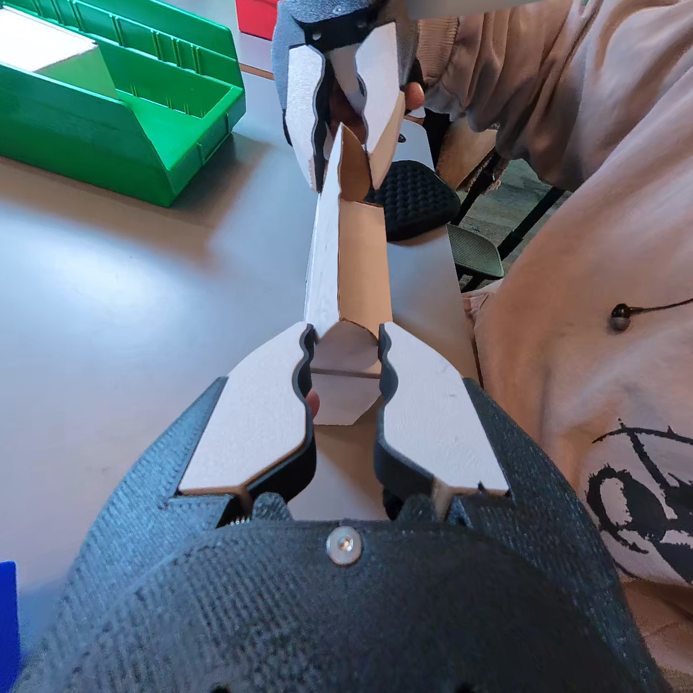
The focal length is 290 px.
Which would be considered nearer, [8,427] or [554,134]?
[8,427]

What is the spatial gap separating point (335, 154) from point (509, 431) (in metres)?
0.187

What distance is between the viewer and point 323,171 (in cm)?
20.9

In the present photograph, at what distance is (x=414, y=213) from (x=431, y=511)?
1.304 feet

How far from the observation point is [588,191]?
0.286m

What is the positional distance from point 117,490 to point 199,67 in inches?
19.69

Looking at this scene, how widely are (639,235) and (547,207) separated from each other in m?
0.539

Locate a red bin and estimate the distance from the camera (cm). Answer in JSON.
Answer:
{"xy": [255, 18], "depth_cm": 54.2}

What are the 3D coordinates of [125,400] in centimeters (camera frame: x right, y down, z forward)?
(-16.7, 4.1, 22.0)

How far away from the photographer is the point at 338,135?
7.36 inches

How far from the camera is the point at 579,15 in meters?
0.292

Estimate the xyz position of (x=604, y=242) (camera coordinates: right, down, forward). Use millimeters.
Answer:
(241, -97, 271)

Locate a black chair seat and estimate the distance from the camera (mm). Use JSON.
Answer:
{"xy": [412, 199], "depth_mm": 402}

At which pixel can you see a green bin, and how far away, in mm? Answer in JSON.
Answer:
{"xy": [157, 123], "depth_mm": 379}

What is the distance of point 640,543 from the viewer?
0.214 meters

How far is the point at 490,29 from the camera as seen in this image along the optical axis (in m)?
0.280

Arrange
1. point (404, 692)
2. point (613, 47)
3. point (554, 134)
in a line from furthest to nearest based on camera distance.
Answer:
1. point (554, 134)
2. point (613, 47)
3. point (404, 692)

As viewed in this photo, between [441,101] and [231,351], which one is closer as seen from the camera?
[231,351]

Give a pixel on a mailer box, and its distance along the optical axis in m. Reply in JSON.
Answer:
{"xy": [348, 262], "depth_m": 0.163}

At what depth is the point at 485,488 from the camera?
0.063 metres

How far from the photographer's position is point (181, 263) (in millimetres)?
289
